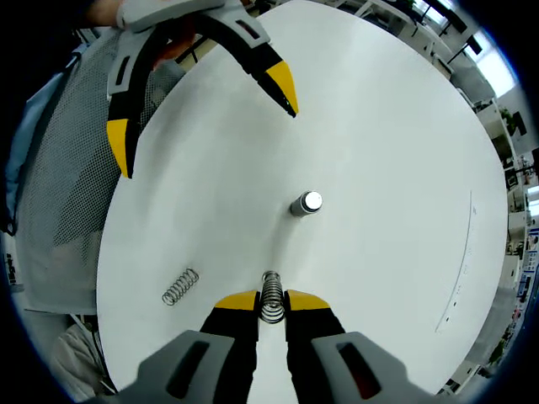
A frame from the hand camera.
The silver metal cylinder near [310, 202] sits 12 cm from the camera.
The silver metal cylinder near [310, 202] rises 6 cm from the work surface.
